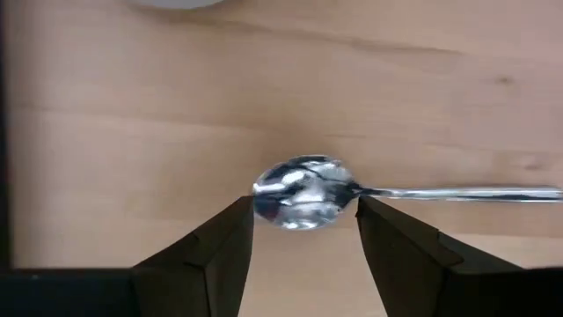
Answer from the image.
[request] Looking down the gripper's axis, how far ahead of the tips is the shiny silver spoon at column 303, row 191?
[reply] 1.3 centimetres ahead.
